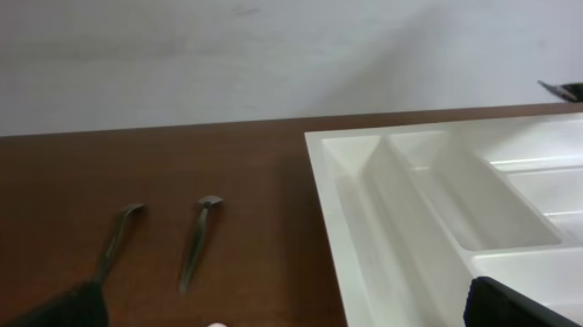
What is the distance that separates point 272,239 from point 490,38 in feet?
1.524

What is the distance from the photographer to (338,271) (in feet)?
0.889

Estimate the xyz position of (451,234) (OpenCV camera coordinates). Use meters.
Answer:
(0.128, 0.057, 0.305)

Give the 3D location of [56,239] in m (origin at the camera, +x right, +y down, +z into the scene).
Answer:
(-0.245, 0.080, 0.392)

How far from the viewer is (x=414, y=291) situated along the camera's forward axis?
32.2 centimetres

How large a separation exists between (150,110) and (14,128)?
0.227 metres

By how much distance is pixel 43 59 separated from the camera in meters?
0.564

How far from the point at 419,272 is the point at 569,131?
0.951 feet

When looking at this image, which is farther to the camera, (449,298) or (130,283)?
(130,283)

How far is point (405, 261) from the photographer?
351 mm

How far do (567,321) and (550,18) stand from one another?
65.3cm

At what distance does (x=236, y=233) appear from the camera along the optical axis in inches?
15.34

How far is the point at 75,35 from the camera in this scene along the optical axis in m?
0.550

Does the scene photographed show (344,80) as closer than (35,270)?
No

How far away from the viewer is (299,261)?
0.352 metres

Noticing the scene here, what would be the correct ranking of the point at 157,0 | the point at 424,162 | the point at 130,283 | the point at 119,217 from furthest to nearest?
the point at 157,0, the point at 424,162, the point at 119,217, the point at 130,283

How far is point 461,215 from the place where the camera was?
0.408 m

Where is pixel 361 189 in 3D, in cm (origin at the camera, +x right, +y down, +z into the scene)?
(8.4, 3.1, 45.6)

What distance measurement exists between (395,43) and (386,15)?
4.5 centimetres

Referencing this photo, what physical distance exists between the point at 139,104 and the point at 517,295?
0.613 m

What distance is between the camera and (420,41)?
578 mm

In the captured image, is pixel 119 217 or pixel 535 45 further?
pixel 535 45

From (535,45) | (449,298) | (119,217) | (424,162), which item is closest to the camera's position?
(449,298)
